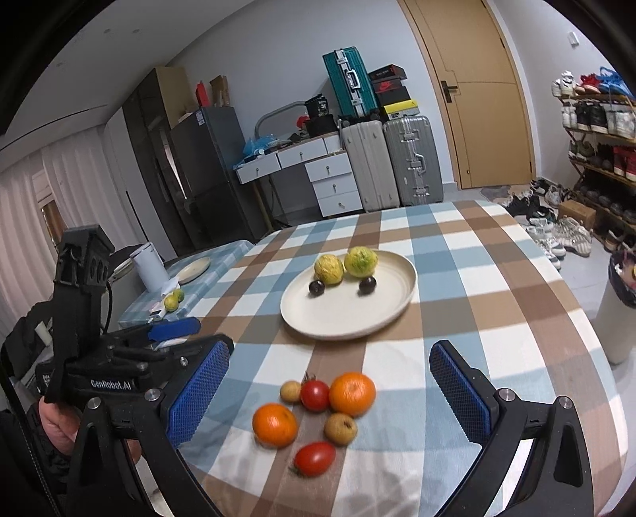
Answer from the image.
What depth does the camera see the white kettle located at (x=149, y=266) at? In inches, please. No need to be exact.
38in
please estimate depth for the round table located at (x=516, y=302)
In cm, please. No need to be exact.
24cm
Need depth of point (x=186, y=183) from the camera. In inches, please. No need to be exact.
85in
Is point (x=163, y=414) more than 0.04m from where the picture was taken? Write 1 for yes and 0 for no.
1
